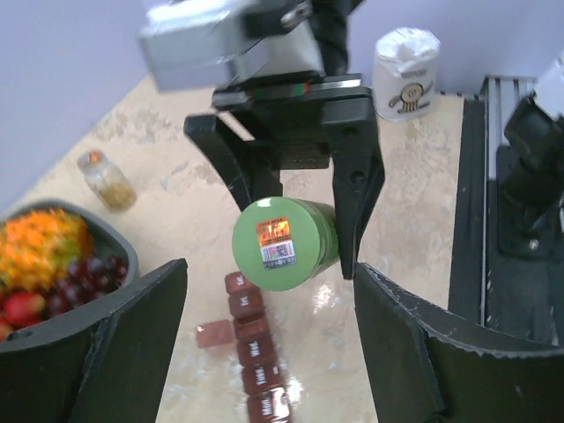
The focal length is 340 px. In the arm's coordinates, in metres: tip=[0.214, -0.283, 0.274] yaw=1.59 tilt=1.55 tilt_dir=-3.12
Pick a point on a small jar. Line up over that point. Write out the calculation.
Small jar: at (107, 179)
Spot straight below the gripper: (313, 404)
Offset right in the image ≈ -0.282 m
Offset up in the image ≈ 0.290 m
Image right, in the arm's axes = (cos(yaw), sin(yaw)) = (cos(1.59), sin(1.59)) = (-0.019, 1.000)
Image up, in the arm's axes = (-sin(yaw), cos(yaw)) = (-1.000, -0.019)
Move = offset right × image right + offset up × image up = -0.282 × (-0.019, 1.000) + 0.290 × (-1.000, -0.019) = (-0.285, -0.288) m
New position = tip + move = (0.214, -0.283) + (-0.285, -0.288) = (-0.071, -0.571) m
Length of the move = √((-0.285)² + (-0.288)²) = 0.405 m
Already lined up (within 0.02 m)? 0.405 ≥ 0.02, so no
